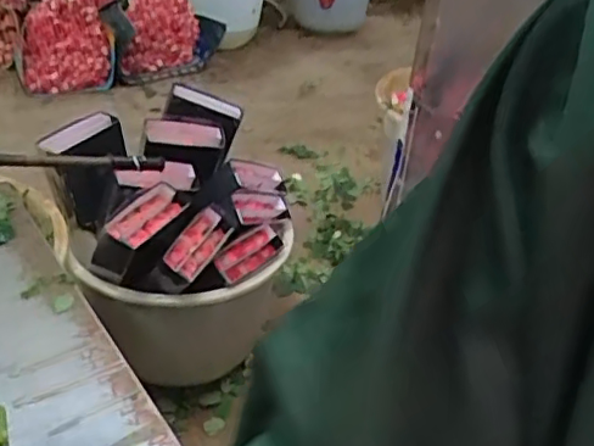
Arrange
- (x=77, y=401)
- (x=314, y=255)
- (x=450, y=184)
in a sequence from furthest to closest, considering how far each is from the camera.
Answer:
(x=314, y=255) → (x=77, y=401) → (x=450, y=184)

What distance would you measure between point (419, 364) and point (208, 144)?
58.16 inches

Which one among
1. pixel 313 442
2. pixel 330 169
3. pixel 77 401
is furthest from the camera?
pixel 330 169

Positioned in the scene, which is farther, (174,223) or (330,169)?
(330,169)

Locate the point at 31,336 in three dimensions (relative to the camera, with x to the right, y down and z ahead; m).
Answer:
(-0.313, 0.134, 0.803)

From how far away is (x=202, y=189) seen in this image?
62.93 inches

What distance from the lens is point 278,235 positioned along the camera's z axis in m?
1.654

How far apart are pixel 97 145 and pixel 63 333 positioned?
3.132ft

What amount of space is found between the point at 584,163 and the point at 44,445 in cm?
61.7

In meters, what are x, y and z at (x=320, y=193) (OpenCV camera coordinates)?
(0.095, -0.119, 2.750)

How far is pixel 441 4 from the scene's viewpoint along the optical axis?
1.470 metres

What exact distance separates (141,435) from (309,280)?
4.779ft

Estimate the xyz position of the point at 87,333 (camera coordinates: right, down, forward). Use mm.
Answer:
(-252, 132, 821)

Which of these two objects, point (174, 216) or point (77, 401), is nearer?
point (77, 401)

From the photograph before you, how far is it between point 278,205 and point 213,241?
249 mm

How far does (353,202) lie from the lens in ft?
8.286

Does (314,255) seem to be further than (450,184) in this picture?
Yes

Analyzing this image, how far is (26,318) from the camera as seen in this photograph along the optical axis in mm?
831

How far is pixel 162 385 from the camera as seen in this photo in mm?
1651

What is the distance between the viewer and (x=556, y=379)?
0.878 ft

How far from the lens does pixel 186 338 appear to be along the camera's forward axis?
5.670 ft

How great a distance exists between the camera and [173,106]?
5.614ft

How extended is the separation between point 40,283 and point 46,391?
0.185m
